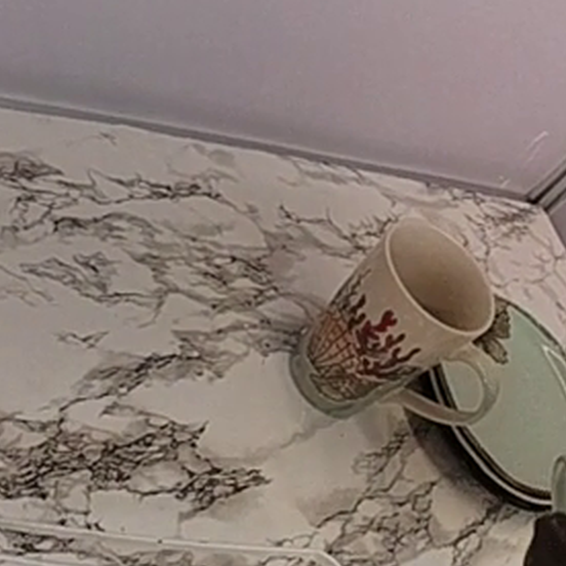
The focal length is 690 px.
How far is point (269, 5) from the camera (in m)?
0.568
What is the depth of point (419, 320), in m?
0.403
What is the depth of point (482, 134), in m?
0.783
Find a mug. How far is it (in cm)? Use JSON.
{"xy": [392, 294], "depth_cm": 41.0}
